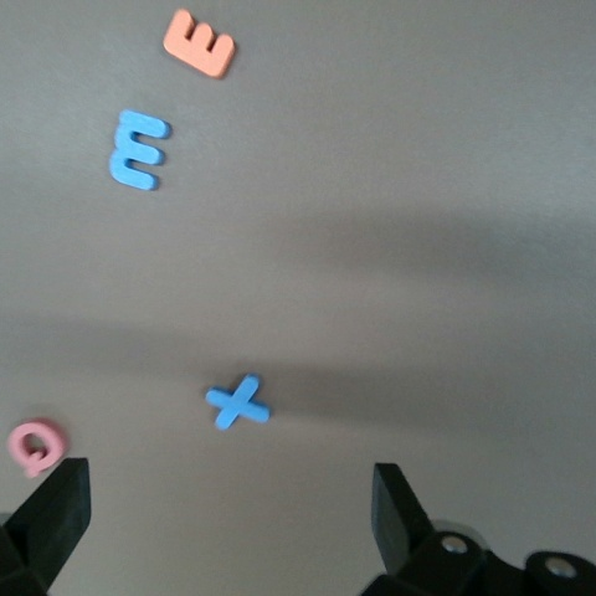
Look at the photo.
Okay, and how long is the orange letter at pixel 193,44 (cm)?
3.4
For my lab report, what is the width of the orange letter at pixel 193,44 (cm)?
2.0
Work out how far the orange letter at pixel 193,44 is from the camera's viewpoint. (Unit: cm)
23.3
